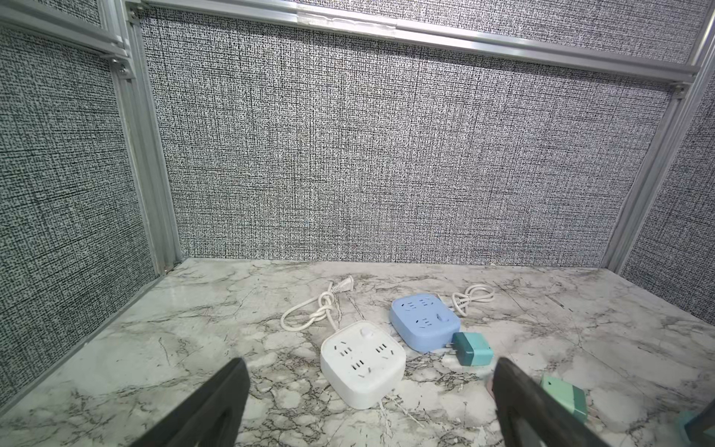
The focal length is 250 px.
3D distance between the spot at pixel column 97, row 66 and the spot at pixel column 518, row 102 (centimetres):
83.3
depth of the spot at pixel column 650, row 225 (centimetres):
67.0
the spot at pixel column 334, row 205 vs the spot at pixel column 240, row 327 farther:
spot at pixel column 334, row 205
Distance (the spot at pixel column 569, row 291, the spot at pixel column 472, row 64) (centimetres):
53.2
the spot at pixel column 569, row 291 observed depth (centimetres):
58.2
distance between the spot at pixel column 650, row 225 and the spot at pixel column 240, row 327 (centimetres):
101.1
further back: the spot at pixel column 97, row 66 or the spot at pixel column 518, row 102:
spot at pixel column 518, row 102
